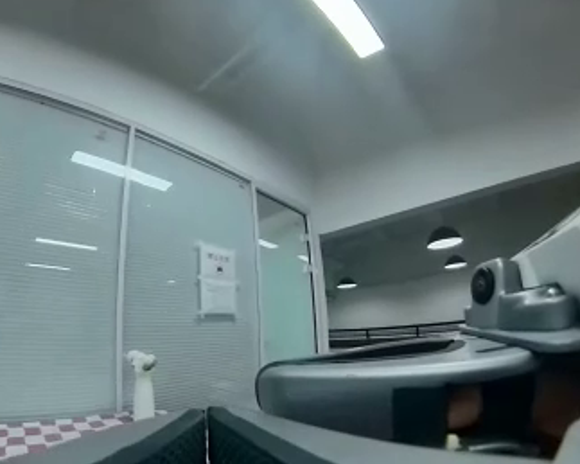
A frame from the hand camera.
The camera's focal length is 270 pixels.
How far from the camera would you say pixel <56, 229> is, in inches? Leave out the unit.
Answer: 36.3
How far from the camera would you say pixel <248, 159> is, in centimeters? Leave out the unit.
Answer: 231.8
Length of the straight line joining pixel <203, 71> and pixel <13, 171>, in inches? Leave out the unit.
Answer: 69.0
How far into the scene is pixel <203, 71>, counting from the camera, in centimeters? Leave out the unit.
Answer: 208.3
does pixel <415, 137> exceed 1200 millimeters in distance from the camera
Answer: yes
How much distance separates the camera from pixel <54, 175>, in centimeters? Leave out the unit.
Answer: 97.1
